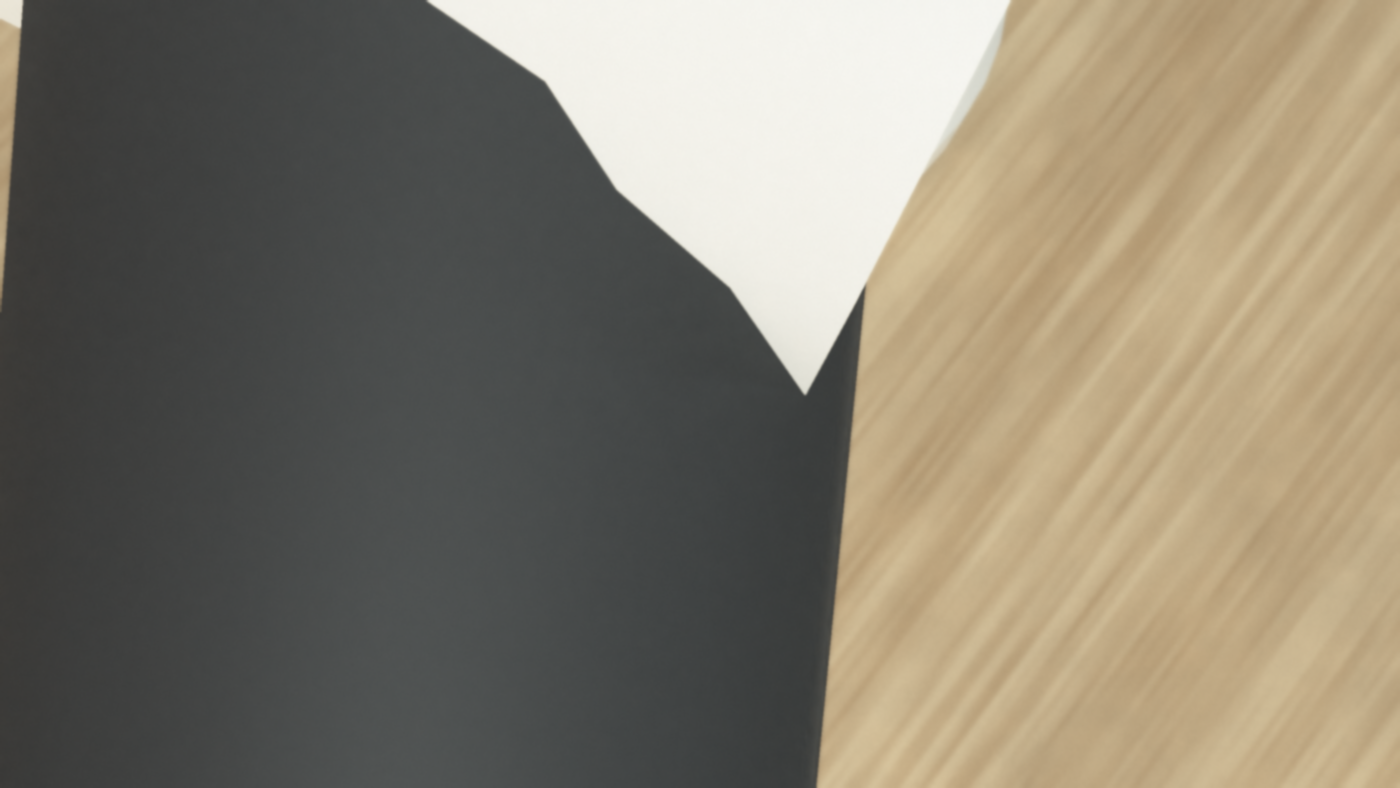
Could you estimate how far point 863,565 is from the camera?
56.8 centimetres

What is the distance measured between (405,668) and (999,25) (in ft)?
1.389

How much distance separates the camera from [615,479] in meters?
0.169

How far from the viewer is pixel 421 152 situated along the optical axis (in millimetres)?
162

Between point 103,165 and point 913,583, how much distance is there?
1.367 ft

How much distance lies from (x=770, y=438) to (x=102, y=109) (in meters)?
0.059

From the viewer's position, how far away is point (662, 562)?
0.563 ft

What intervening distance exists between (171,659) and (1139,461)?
43.8 cm

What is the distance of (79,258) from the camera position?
17.2cm

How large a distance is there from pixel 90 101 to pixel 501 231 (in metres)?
0.036

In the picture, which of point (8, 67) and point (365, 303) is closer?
point (365, 303)

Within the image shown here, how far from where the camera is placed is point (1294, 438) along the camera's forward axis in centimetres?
57.9

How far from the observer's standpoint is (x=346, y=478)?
164mm

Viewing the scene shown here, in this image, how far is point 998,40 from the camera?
1.838ft

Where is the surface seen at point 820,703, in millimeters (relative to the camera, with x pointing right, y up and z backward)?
(11, -29, -202)

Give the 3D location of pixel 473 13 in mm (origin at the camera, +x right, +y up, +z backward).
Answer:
(-17, 28, -161)

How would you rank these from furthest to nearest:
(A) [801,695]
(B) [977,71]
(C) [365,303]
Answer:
(B) [977,71] > (A) [801,695] > (C) [365,303]

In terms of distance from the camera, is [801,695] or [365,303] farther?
[801,695]

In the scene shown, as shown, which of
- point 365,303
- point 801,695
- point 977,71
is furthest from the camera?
point 977,71

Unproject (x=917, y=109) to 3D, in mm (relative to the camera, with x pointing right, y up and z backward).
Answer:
(15, 20, -154)

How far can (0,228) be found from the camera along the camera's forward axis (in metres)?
0.571

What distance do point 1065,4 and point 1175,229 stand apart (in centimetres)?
6.9

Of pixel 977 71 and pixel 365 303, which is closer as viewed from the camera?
pixel 365 303
